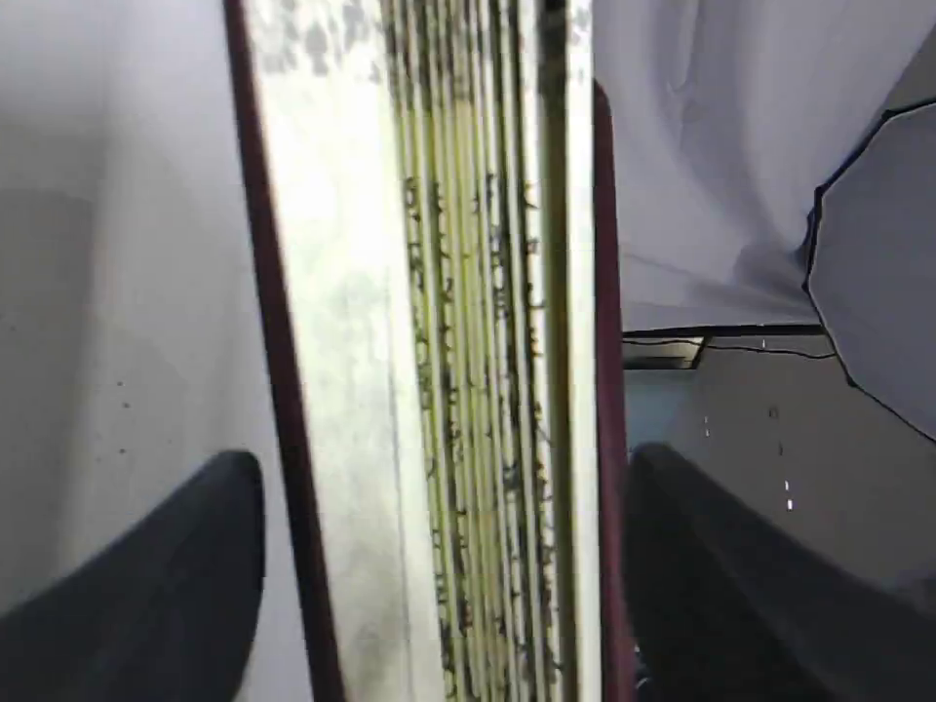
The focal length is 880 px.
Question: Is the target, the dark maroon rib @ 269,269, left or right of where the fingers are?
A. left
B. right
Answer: A

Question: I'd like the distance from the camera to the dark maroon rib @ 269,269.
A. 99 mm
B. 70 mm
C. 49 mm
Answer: A

